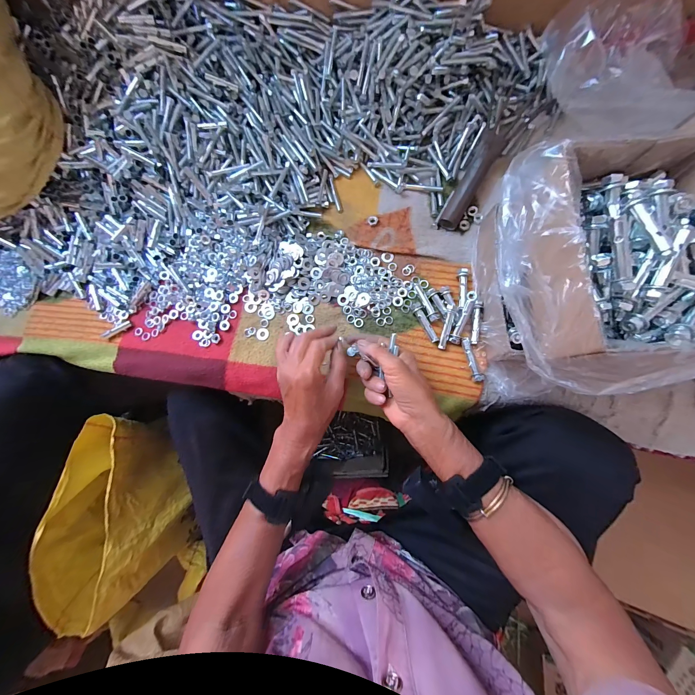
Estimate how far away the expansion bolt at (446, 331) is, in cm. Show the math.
Edge pixels: (453, 307), (440, 349)
Physical span: about 5.7 cm
Span in pixels = sqrt((453 - 440)^2 + (349 - 307)^2) = 44 px
Focal length: about 290 px
Depth = focal length * physical span / span in pixels = 290 * 5.7 / 44 = 37.6 cm
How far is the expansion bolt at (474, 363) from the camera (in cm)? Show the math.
Edge pixels: (462, 338), (480, 382)
Physical span: about 6.0 cm
Span in pixels = sqrt((480 - 462)^2 + (382 - 338)^2) = 48 px
Depth = focal length * physical span / span in pixels = 290 * 6.0 / 48 = 36.2 cm
